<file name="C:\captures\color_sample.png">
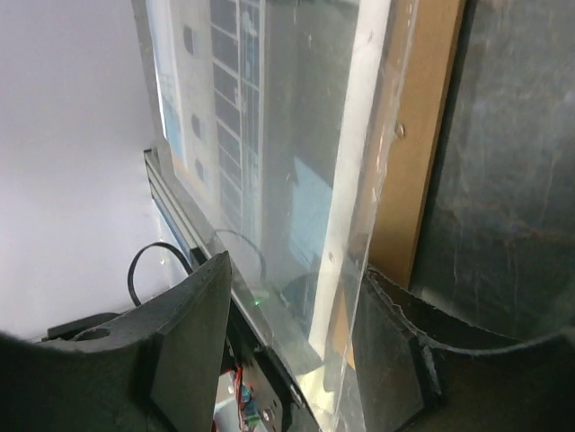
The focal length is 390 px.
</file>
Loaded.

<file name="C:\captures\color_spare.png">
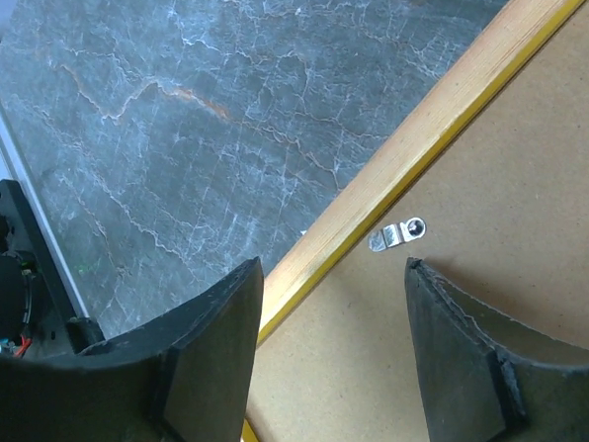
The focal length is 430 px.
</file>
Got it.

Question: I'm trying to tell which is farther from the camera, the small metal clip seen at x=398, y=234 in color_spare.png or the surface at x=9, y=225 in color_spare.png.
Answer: surface at x=9, y=225 in color_spare.png

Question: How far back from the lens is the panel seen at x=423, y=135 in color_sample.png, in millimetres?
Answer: 111

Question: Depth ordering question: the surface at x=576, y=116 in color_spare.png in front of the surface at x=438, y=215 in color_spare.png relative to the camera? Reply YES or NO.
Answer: YES.

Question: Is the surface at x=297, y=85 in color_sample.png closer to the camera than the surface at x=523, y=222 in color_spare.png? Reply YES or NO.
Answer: NO.

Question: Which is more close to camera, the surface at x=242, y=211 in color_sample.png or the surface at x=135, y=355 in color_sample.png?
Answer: surface at x=135, y=355 in color_sample.png

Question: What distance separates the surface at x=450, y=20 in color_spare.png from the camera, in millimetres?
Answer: 158

